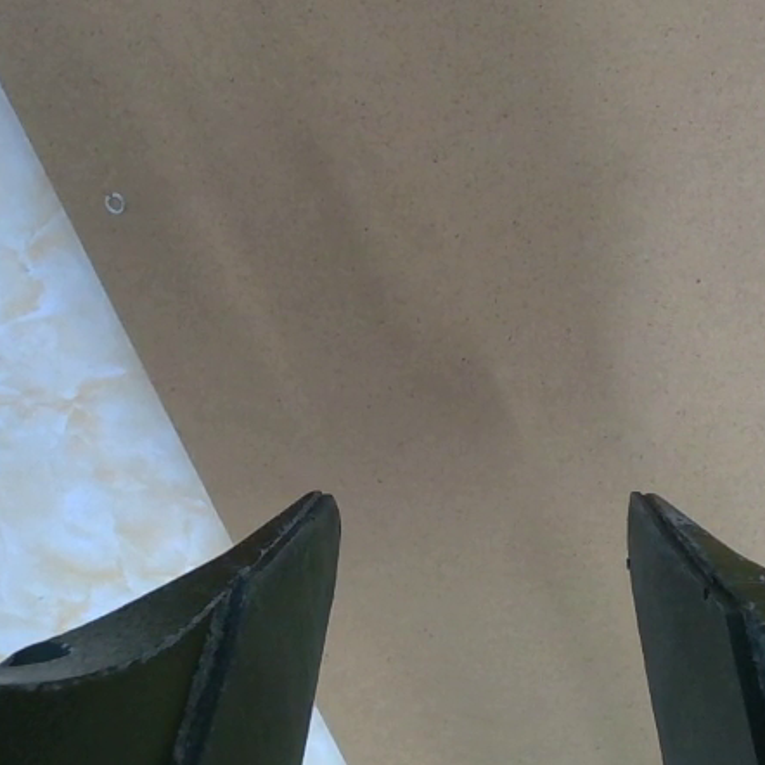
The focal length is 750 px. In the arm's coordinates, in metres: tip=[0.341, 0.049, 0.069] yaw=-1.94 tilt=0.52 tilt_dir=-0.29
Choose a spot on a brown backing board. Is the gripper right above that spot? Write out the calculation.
Brown backing board: pixel (741, 255)
Where the gripper would land: (490, 418)
Offset right in the picture: about 0.059 m
Offset up in the picture: about 0.043 m
Picture right, in the arm's axes = (cos(yaw), sin(yaw)) = (cos(-1.94), sin(-1.94)) = (-0.361, -0.933)
Picture up, in the arm's axes = (-sin(yaw), cos(yaw)) = (0.933, -0.361)
Move = offset right * picture right + offset up * picture up = 0.059 * (-0.361, -0.933) + 0.043 * (0.933, -0.361) = (0.019, -0.071) m
New position = tip + move = (0.341, 0.049) + (0.019, -0.071) = (0.360, -0.022) m
Distance to move = sqrt(0.019^2 + (-0.071)^2) = 0.073 m
Lined up (within 0.02 m)? 0.073 >= 0.02, so no
